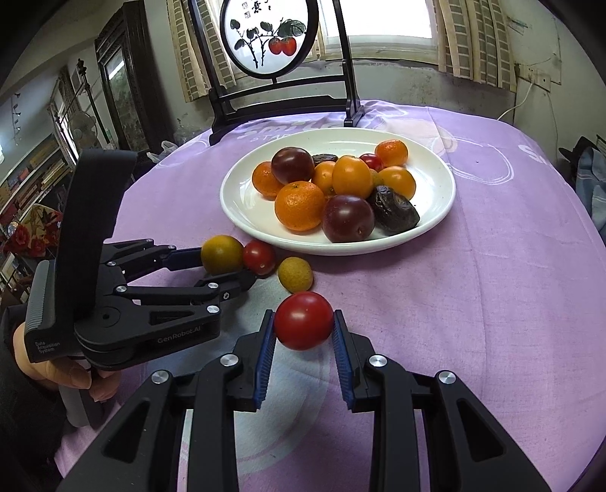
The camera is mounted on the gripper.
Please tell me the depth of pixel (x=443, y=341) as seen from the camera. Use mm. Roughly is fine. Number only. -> 126
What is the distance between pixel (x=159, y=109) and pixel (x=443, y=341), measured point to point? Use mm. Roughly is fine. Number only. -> 1784
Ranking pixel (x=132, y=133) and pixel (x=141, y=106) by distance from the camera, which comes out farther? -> pixel (x=132, y=133)
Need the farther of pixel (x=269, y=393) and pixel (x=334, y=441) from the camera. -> pixel (x=269, y=393)
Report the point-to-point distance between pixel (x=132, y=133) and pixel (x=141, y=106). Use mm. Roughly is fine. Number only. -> 293
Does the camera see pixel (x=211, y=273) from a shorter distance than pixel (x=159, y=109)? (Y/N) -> Y
